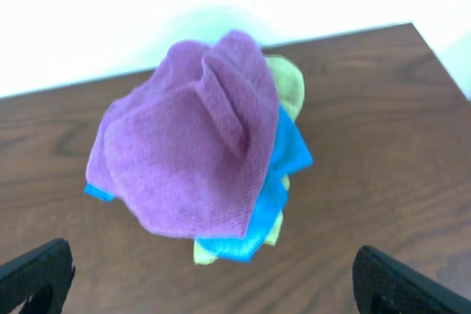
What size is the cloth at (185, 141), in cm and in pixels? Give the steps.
Real size ≈ 20.1 cm
Opposite edges: (155, 233), (219, 41)
Size in pixels = √((219 − 155)² + (233 − 41)²) = 202 px
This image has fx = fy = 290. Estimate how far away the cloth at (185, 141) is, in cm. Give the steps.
Distance from the camera = focal length × real size / size in pixels = 290 × 20.1 / 202 = 28.9 cm
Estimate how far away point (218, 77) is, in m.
0.261
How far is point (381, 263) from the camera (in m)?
0.080
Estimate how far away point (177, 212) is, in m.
0.280
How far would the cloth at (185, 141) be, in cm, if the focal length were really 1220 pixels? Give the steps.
Distance from the camera = focal length × real size / size in pixels = 1220 × 20.1 / 202 = 121.4 cm
